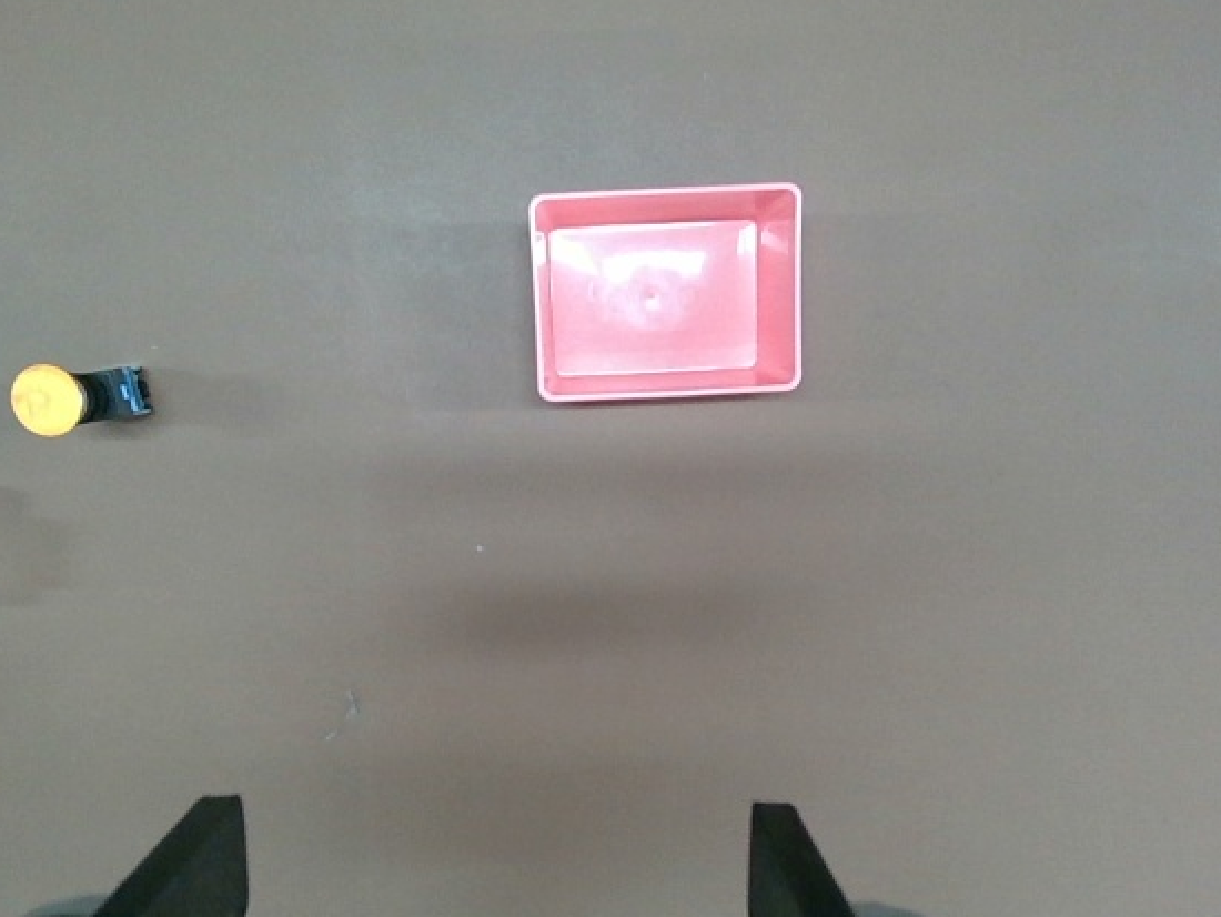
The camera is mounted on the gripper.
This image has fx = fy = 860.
Input: In normalised coordinates running from -1 at the left edge to +1 at the right edge, is the yellow button at pixel <47, 396>'s horizontal coordinate negative or positive?
Output: negative
Input: Is the horizontal gap from the yellow button at pixel <47, 396> to the right edge bigger than half the image width?
Output: yes
